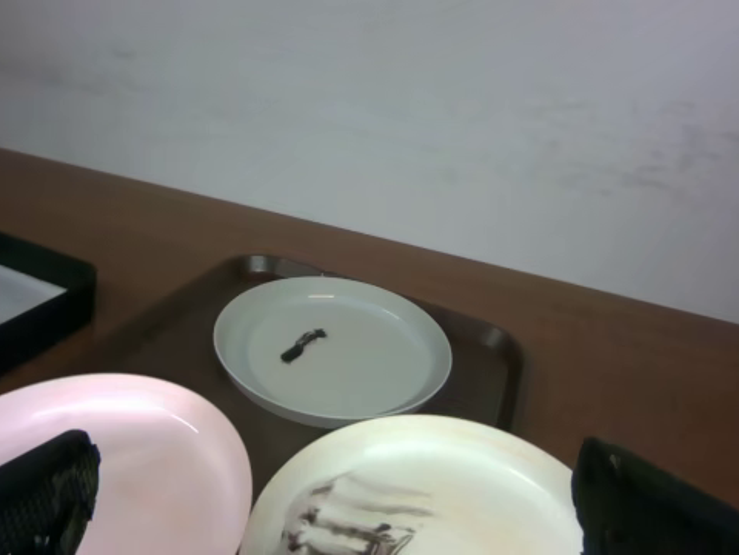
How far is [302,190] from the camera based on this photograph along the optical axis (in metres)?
0.649

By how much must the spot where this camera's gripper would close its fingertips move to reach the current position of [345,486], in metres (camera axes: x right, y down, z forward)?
(-0.007, 0.088, 0.199)

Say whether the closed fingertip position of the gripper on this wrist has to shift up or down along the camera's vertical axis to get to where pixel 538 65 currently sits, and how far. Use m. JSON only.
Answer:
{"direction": "up", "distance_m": 0.253}

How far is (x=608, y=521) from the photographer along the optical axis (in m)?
0.086

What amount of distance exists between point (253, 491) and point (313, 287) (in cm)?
22.9

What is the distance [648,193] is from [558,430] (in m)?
0.309

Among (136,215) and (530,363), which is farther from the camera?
(136,215)

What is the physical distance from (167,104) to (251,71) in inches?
5.36

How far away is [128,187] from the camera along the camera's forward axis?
2.223 feet

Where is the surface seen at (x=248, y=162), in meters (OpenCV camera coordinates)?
(-0.161, -0.152, 0.653)

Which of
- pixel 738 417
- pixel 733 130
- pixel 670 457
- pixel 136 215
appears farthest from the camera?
pixel 136 215

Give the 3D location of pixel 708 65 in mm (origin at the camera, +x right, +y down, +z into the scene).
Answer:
(319, -200, 491)

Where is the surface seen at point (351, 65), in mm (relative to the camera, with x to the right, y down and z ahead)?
(-21, -243, 571)

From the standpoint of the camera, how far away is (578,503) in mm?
97

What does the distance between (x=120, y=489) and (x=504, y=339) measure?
337 mm

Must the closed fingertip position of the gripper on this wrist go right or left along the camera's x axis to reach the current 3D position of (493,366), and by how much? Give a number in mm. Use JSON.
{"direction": "right", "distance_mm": 113}

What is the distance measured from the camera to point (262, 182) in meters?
0.660

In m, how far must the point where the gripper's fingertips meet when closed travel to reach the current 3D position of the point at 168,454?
0.238

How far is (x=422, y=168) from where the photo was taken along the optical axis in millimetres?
599

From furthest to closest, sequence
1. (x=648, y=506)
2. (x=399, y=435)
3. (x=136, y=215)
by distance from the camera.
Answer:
(x=136, y=215), (x=399, y=435), (x=648, y=506)

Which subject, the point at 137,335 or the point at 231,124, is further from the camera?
the point at 231,124

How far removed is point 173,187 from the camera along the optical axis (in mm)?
699

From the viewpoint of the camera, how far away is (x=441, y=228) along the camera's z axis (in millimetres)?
623

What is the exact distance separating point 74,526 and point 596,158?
22.59 inches

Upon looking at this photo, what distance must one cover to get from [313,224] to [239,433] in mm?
376

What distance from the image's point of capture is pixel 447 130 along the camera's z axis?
1.882ft

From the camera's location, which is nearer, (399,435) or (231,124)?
(399,435)
